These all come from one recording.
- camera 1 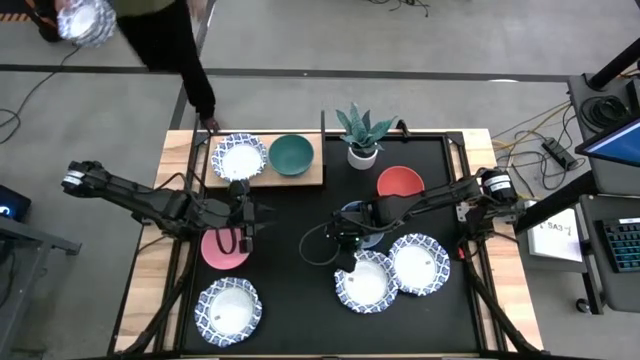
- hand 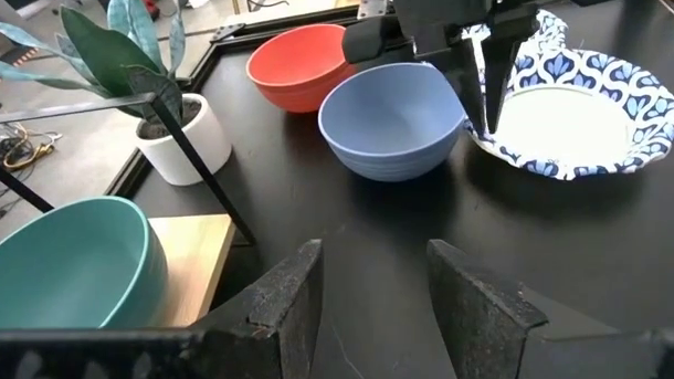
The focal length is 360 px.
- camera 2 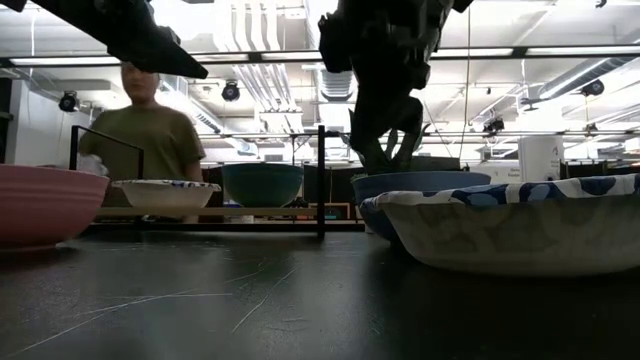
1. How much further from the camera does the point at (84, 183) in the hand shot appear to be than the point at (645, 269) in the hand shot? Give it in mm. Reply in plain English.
Around 1801 millimetres, I think.
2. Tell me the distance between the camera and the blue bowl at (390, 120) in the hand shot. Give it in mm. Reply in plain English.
It's 418 millimetres away.
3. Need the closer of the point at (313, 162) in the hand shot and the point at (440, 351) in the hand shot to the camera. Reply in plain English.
The point at (440, 351) in the hand shot is nearer the lens.
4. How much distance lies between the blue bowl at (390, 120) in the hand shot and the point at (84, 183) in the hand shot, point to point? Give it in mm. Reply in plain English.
Close to 2234 millimetres.
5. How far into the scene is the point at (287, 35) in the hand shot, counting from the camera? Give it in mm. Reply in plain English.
It's 518 millimetres away.
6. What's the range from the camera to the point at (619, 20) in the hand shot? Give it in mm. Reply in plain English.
The point at (619, 20) in the hand shot sits about 482 millimetres away.
